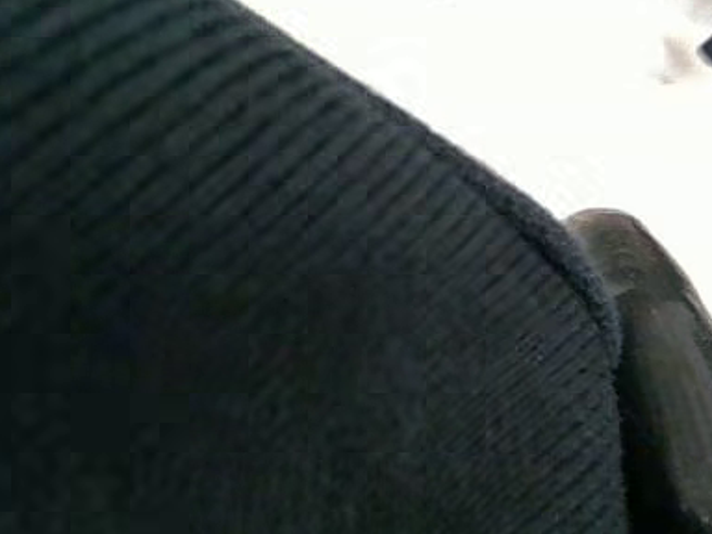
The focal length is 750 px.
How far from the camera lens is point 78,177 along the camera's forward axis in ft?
0.190

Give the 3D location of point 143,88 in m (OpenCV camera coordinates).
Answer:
(-0.016, -0.014, 0.059)

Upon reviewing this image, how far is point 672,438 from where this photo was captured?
0.189ft

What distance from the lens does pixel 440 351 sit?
0.057 m

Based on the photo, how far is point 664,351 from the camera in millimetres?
64

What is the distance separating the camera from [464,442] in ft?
0.182

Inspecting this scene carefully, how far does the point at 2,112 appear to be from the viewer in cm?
5.6

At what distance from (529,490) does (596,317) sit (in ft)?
0.048

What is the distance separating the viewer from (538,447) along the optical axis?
5.4 cm

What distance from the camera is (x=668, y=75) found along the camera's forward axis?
41.76 inches

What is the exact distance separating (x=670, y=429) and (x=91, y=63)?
0.053m

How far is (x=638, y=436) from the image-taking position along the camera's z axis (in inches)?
2.33

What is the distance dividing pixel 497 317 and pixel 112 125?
0.033 meters

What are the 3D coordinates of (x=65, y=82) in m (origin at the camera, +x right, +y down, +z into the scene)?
(-0.021, -0.013, 0.057)

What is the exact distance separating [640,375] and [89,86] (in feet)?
0.165

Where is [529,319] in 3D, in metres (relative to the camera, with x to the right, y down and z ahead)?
(0.014, 0.004, 0.057)
